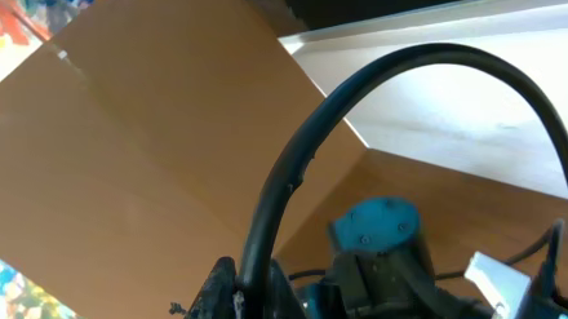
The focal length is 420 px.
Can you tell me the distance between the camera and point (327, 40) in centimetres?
95.8

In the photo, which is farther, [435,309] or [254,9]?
[254,9]

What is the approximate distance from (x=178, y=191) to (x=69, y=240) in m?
0.27

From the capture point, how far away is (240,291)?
0.264 ft

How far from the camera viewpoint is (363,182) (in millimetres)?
1147

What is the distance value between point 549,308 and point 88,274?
3.172ft

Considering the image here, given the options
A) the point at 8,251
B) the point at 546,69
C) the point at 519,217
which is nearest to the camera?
the point at 546,69

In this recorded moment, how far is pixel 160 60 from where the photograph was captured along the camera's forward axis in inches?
37.42

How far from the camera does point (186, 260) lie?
1060 mm

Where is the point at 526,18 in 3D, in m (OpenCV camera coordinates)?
(0.299, -0.175, 0.532)

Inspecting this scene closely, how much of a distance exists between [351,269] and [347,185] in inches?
34.97

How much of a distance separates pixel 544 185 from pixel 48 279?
103.0cm

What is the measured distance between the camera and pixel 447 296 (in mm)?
315

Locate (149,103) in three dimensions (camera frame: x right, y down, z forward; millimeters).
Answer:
(-317, -130, 955)

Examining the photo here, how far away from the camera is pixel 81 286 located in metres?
0.96

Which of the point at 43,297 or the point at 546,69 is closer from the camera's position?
the point at 546,69

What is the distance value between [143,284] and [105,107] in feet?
1.45

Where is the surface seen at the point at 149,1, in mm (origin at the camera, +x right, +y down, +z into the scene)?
(-310, -361, 919)

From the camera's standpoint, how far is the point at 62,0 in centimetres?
214.4

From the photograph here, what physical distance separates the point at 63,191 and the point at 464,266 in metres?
0.83

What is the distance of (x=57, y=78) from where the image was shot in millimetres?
861

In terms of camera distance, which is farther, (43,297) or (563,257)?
(43,297)

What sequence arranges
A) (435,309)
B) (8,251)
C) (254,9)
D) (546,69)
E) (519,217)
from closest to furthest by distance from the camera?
(435,309)
(546,69)
(519,217)
(8,251)
(254,9)
